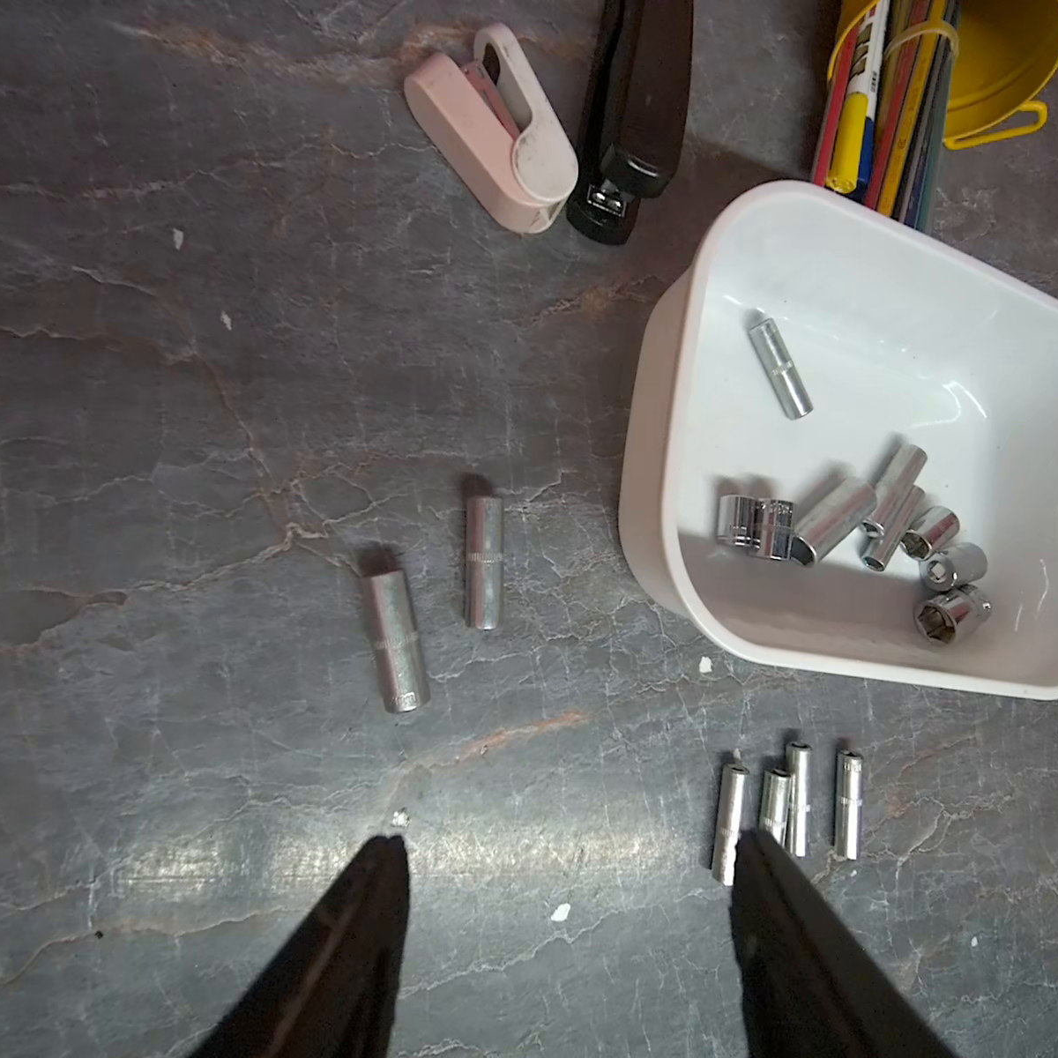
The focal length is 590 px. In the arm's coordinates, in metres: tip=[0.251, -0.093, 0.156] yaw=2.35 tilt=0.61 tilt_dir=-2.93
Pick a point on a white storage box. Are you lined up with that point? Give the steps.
White storage box: at (919, 346)
Going straight down, the gripper lands at: (435, 674)
Offset right in the picture ≈ 0.233 m
Offset up in the picture ≈ 0.139 m
Picture right, in the arm's axes = (cos(yaw), sin(yaw)) = (cos(2.35), sin(2.35)) = (-0.703, 0.711)
Picture up, in the arm's axes = (-sin(yaw), cos(yaw)) = (-0.711, -0.703)
Move = offset right × picture right + offset up × picture up = 0.233 × (-0.703, 0.711) + 0.139 × (-0.711, -0.703) = (-0.263, 0.068) m
Target = tip + move = (0.251, -0.093) + (-0.263, 0.068) = (-0.012, -0.025) m
Length of the move = √((-0.263)² + 0.068²) = 0.272 m
Lined up (within 0.02 m)? 0.272 ≥ 0.02, so no
